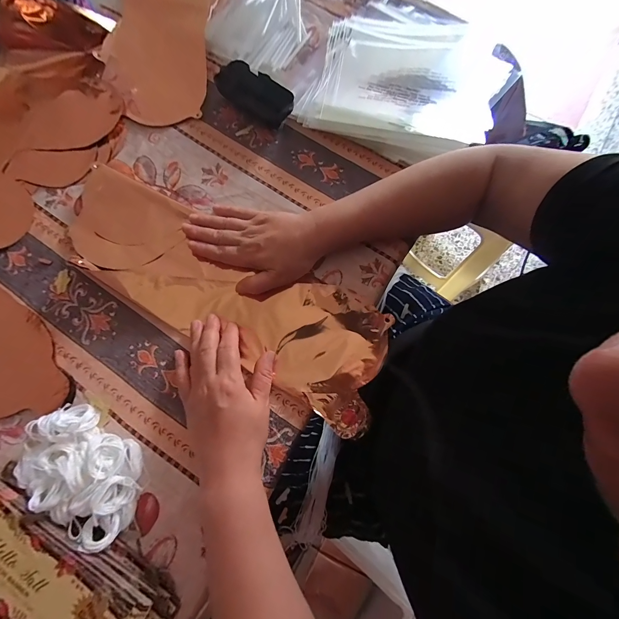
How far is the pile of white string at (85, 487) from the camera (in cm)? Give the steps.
Edge pixels: (25, 427), (133, 518)
True size ≈ 13.1 cm
Size in the image = √((133 − 25)² + (518 − 427)²) = 141 px
Focal length ≈ 290 px
Distance from the camera = focal length × true size ÷ size in the image = 290 × 13.1 ÷ 141 = 26.9 cm
